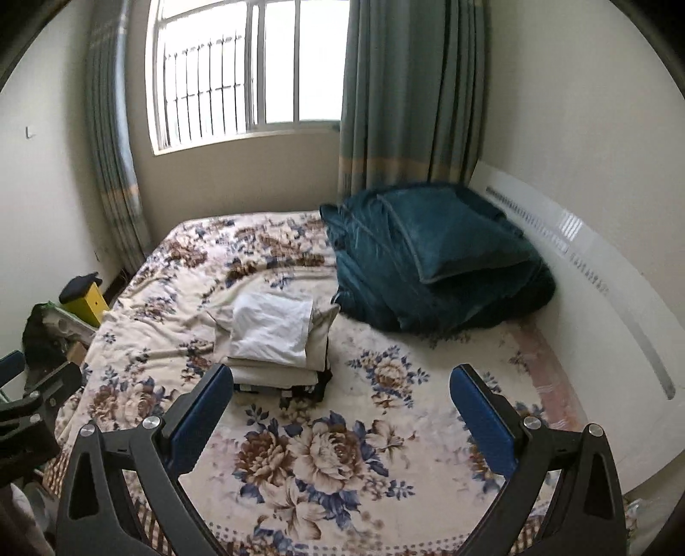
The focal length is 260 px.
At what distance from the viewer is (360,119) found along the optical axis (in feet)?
4.50

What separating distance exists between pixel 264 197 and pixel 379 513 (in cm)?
191.6

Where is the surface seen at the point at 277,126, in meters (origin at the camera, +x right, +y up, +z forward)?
(-0.463, 1.168, 1.598)

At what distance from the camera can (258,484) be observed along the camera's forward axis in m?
0.48

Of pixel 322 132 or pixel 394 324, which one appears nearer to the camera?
pixel 394 324

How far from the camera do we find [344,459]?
0.55 metres

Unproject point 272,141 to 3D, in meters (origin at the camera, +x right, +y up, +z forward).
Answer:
(-0.475, 1.001, 1.547)

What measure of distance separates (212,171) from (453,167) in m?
1.73

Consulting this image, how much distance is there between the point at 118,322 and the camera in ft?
2.80

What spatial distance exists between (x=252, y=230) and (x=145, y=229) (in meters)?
1.18

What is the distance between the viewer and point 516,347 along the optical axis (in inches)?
34.02

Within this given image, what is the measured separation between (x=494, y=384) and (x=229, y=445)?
824mm

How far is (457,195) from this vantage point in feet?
4.33

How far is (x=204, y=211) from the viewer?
182.4cm

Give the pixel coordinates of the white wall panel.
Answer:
(578, 257)

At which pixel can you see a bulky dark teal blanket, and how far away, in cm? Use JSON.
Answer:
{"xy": [428, 257], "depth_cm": 81.6}

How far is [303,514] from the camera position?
1.424 ft

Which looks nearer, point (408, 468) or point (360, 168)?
point (408, 468)

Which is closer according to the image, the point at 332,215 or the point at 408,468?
the point at 408,468
